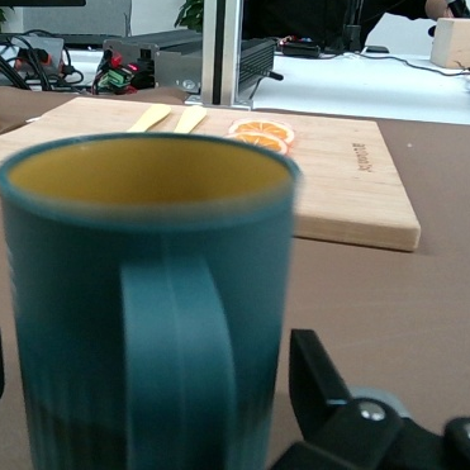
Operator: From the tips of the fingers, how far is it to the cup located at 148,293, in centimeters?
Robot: 8.0
